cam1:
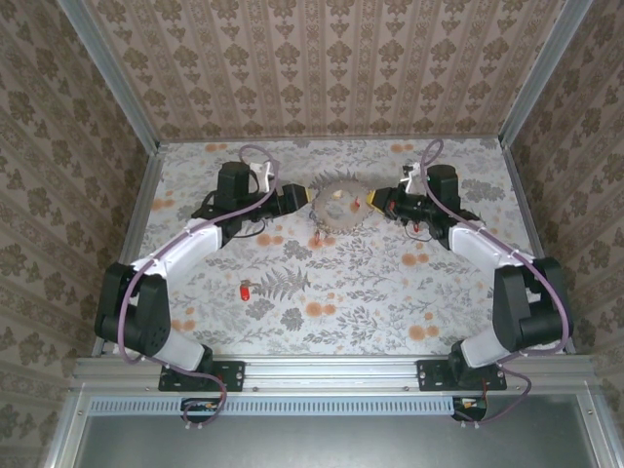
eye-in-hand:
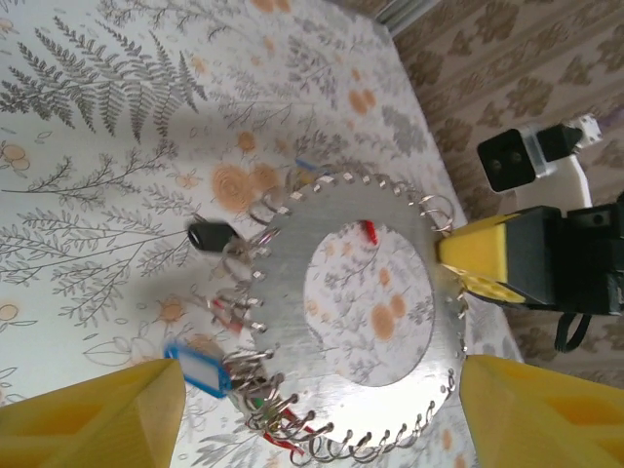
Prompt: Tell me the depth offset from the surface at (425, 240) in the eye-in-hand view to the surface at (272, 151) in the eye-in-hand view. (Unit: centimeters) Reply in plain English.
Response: Roughly 15.4 cm.

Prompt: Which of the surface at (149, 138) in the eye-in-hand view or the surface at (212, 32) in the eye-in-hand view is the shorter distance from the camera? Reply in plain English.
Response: That's the surface at (149, 138) in the eye-in-hand view.

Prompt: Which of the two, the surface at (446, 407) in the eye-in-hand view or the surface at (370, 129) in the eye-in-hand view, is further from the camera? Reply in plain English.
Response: The surface at (370, 129) in the eye-in-hand view lies farther out.

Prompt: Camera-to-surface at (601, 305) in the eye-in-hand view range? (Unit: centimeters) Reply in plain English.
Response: It's 21.3 cm away.

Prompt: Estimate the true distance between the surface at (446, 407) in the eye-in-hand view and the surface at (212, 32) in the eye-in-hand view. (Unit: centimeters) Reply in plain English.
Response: Approximately 49.4 cm.

